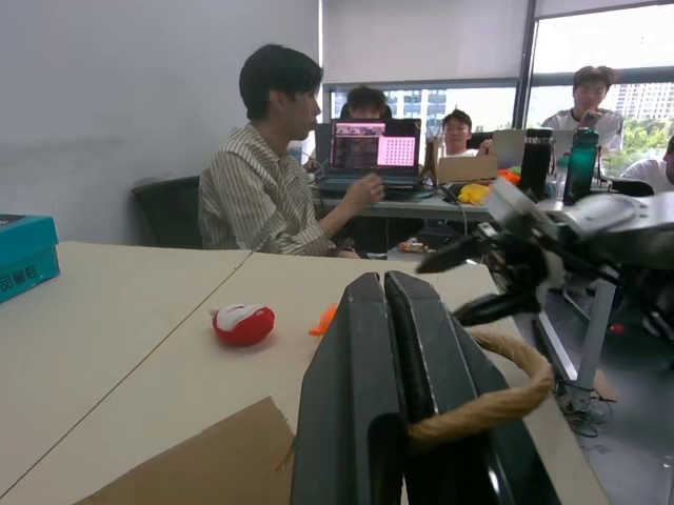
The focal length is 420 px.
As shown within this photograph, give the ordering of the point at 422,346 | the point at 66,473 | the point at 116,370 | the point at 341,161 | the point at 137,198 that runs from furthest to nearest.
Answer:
the point at 341,161 > the point at 137,198 > the point at 116,370 > the point at 66,473 > the point at 422,346

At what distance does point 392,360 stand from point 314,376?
15 mm

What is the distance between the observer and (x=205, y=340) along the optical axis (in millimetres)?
459

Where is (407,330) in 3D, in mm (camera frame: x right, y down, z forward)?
(12, 13, 72)

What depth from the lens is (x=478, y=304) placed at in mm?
371

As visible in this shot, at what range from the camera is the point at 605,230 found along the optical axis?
1.125 ft

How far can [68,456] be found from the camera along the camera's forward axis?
0.307 metres

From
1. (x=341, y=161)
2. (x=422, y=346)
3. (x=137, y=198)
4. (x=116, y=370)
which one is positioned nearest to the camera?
(x=422, y=346)

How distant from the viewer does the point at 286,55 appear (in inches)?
38.03

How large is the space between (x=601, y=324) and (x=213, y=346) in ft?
3.629

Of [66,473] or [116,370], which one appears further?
[116,370]

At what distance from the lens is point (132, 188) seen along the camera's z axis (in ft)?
3.169

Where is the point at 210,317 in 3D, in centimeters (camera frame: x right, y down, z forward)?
(-15.3, 7.6, 50.7)

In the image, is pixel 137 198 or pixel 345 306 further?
pixel 137 198

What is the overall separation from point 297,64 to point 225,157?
0.274 metres

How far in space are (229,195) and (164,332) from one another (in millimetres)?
551

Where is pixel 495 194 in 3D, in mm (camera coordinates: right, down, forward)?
(148, -56, 385)

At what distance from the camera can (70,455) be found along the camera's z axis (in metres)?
0.308

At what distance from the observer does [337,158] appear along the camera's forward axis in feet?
4.815

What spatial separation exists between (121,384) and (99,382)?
2.3 cm

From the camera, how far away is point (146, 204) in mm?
1004

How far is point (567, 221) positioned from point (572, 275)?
0.152ft

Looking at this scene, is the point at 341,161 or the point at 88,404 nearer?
the point at 88,404
